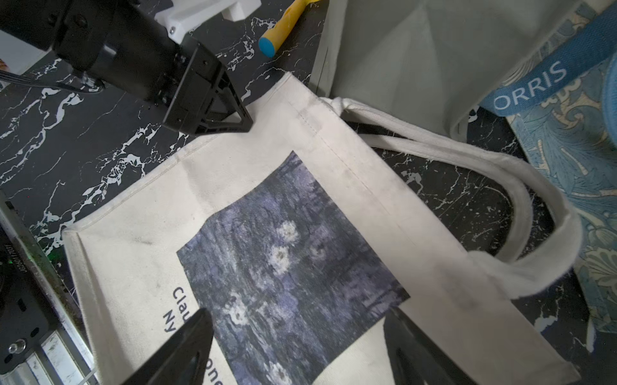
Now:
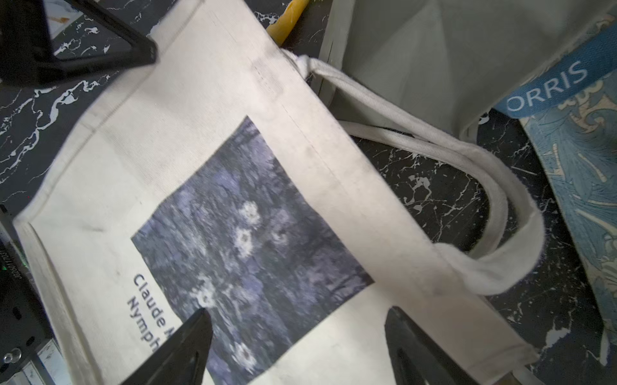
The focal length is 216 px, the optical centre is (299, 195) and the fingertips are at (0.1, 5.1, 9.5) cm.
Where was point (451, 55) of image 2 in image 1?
[436, 55]
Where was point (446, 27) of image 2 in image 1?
[434, 30]
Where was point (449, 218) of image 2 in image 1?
[440, 211]
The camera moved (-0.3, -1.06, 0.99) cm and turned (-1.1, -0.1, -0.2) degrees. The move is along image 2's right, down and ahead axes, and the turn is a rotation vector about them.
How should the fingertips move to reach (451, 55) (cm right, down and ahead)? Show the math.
Match in image 1: (436, 55)
Lens distortion: small
Corrected for the turn = (436, 55) rotated by (1.1, 0.1, 0.2) degrees = (439, 49)
Shift in x = 439 - 451 = -12 px
Pixels from centre = 439 - 299 = 140 px
Depth = (focal length * move right - pixels from centre * move ahead) / shift = (216 * (-0.3) - 140 * 0.99) / (-12) = (-64.8 - 138.6) / (-12) = -203.4 / (-12) = 16.9 cm
Right of the camera ≈ 11.9 cm
Down from the camera ≈ -10.2 cm
Offset = (right, down, depth) - fingertips = (11.9, -10.2, 16.9) - (0.1, 5.1, 9.5) = (11.8, -15.3, 7.4) cm
Would the fingertips close on that exact spot? no
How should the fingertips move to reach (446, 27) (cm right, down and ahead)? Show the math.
Match in image 1: (434, 30)
Lens distortion: small
Corrected for the turn = (434, 30) rotated by (1.1, 0.1, 0.2) degrees = (437, 24)
Shift in x = 437 - 446 = -9 px, too small to triangulate
Depth ≈ 15.8 cm
Right of the camera ≈ 10.8 cm
Down from the camera ≈ -11.5 cm
Offset = (right, down, depth) - fingertips = (10.8, -11.5, 15.8) - (0.1, 5.1, 9.5) = (10.7, -16.6, 6.3) cm
Would the fingertips close on that exact spot? no
